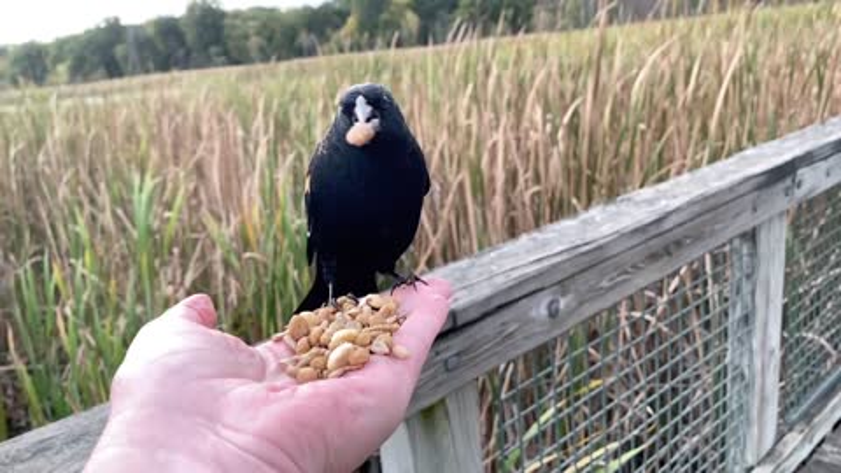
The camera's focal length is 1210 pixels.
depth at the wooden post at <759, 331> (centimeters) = 370.9
